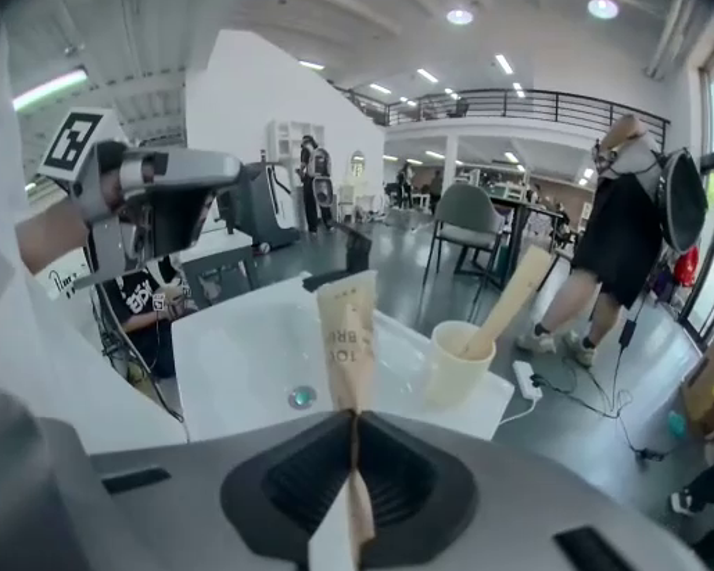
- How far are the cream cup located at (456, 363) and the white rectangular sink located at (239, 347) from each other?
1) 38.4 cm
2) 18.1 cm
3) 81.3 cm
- 1) 38.4 cm
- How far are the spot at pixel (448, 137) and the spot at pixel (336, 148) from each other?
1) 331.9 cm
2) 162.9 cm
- 1) 331.9 cm
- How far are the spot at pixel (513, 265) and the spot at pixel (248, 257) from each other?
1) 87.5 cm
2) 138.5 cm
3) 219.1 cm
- 3) 219.1 cm
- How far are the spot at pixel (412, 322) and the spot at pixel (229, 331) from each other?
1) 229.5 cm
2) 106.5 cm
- 2) 106.5 cm
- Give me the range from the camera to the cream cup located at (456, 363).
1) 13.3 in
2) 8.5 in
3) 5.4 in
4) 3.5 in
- 2) 8.5 in
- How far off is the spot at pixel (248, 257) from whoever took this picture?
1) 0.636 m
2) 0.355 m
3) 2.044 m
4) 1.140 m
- 4) 1.140 m
